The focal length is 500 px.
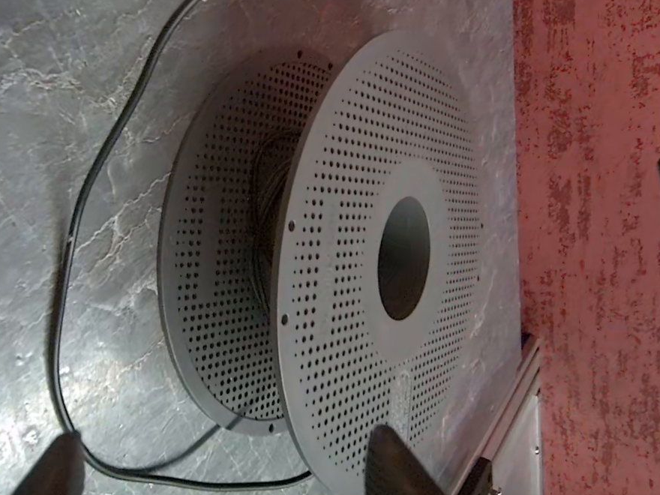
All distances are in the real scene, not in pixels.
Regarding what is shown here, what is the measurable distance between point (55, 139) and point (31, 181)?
16 mm

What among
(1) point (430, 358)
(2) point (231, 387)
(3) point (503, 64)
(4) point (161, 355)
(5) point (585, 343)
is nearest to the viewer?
(4) point (161, 355)

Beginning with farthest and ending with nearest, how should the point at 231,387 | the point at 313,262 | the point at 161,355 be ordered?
the point at 231,387, the point at 161,355, the point at 313,262

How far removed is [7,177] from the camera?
151mm

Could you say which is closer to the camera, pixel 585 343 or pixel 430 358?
pixel 430 358

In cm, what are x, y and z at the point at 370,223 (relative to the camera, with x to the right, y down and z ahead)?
(1.5, -1.0, 22.2)

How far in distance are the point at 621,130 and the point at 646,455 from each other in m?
0.38

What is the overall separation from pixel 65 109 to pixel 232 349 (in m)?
0.14

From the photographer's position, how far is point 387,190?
0.760 ft

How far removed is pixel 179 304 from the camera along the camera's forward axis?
0.735 feet

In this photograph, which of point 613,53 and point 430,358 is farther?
point 613,53

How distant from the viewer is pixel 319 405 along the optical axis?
0.668 feet

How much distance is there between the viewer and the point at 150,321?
0.21 metres

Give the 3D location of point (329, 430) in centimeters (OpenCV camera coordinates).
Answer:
(-0.3, 6.4, 21.2)

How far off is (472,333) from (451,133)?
309 mm

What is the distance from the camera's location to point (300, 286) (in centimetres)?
18.6

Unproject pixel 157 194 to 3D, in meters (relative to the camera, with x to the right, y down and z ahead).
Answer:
(-0.074, -0.021, 0.205)

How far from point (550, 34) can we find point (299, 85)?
45.4cm

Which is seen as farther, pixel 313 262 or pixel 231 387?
pixel 231 387

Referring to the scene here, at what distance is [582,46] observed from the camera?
60.5 centimetres

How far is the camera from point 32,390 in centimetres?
17.2

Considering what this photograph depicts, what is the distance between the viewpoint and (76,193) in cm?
17.3
